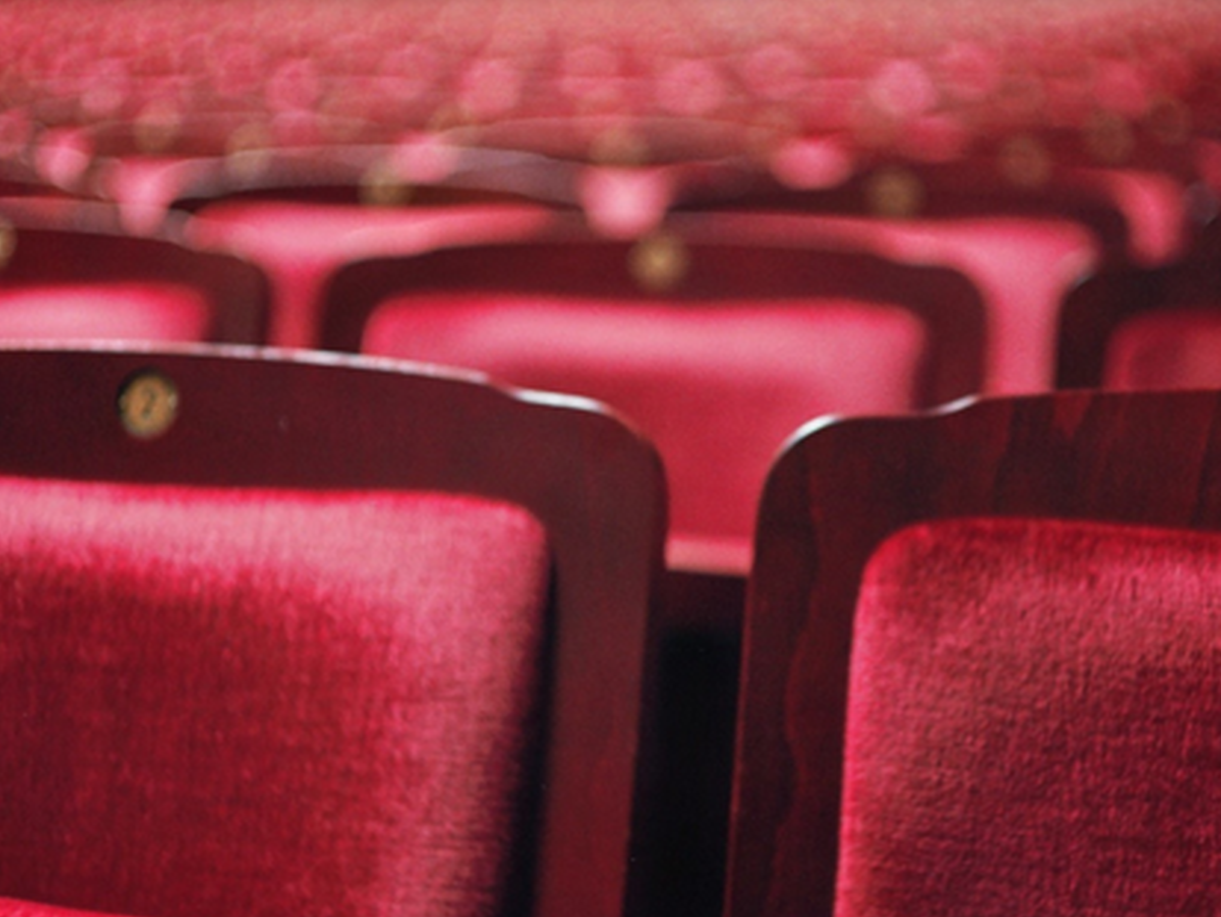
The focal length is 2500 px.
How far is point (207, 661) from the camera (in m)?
1.364
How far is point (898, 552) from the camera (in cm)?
131.0
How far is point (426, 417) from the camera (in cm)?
136.9
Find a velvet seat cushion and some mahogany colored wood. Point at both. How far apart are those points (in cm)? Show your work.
Velvet seat cushion: pixel (676, 378), depth ≈ 188.2 cm
Mahogany colored wood: pixel (700, 281), depth ≈ 188.7 cm
Offset in the image plane ≈ 7.6 cm
Depth offset = 188.7 - 188.2 = 0.5 cm
Distance = sqrt(offset in the image plane^2 + depth offset^2) = sqrt(7.6^2 + 0.5^2) = 7.6 cm
